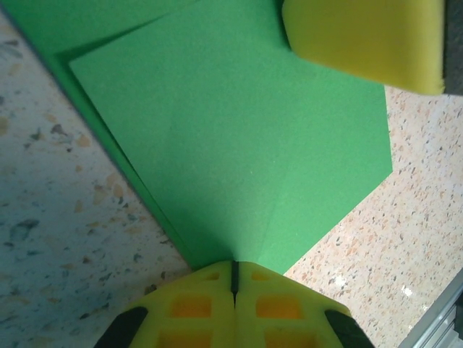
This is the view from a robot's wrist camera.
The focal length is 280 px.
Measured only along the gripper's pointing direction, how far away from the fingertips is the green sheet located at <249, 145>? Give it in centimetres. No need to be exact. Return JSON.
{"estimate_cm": 1}

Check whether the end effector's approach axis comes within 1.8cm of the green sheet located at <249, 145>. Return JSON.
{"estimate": false}

